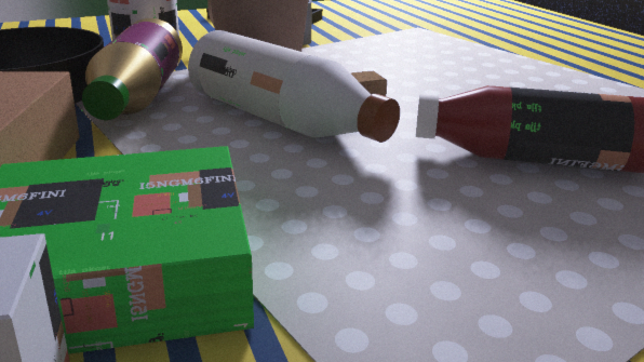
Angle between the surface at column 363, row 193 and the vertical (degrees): 90
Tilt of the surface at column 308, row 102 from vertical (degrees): 14
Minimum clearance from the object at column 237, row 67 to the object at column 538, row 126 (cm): 1.1
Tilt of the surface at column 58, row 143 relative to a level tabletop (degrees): 90
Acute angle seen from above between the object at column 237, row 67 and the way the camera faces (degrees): 48
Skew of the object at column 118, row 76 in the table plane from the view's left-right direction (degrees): 89
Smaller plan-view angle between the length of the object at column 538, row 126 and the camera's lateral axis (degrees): 11
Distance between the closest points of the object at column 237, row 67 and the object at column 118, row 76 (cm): 1.9
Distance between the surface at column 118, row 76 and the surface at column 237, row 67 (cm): 8.7
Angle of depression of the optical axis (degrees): 28
